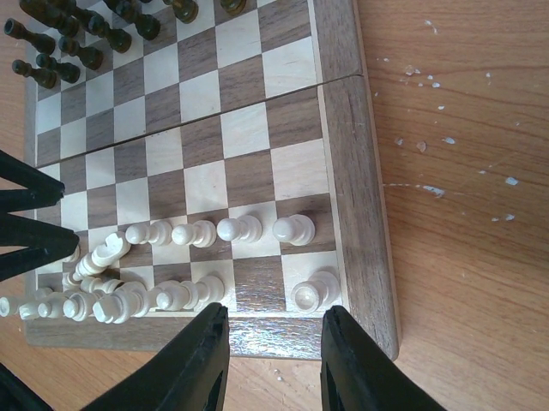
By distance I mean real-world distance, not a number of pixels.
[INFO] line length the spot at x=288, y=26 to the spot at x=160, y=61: 95 millimeters
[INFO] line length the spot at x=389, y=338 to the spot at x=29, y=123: 327 millimeters
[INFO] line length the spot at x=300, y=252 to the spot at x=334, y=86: 89 millimeters
